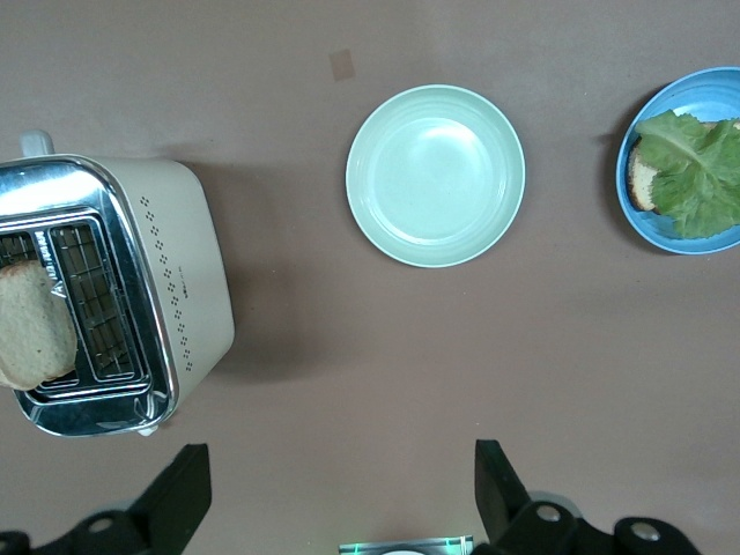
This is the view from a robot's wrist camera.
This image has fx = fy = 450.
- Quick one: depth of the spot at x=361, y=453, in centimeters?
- The depth is 61 centimeters.
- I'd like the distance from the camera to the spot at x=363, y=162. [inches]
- The camera is 20 inches from the spot at x=363, y=162.
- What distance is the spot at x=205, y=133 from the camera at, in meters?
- Its depth is about 0.52 meters.
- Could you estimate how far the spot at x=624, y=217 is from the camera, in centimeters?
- About 52 centimeters from the camera.
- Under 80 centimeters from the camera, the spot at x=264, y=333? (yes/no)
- Yes.
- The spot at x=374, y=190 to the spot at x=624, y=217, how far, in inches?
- Roughly 12 inches in a straight line.
